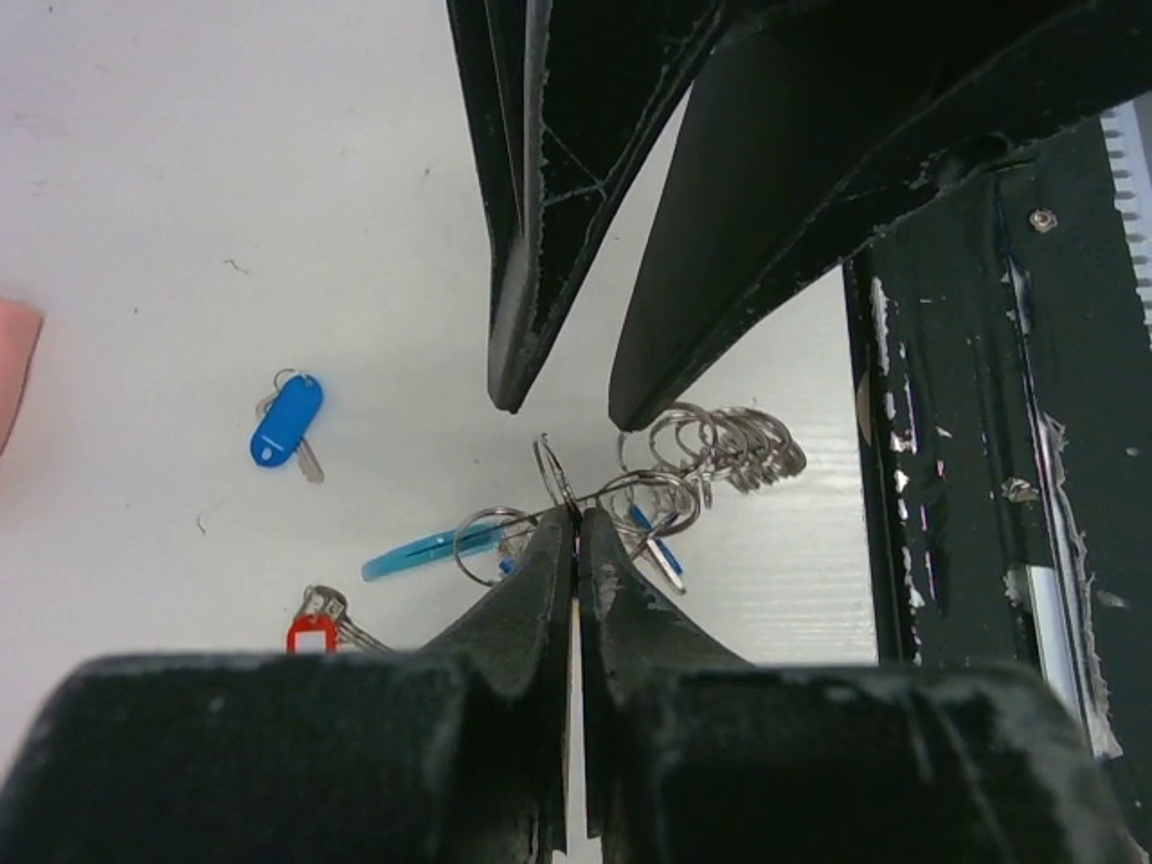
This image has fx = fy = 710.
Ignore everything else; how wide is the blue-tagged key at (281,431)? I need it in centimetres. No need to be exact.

2

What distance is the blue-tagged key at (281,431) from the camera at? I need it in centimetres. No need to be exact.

33

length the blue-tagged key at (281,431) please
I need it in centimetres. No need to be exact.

5

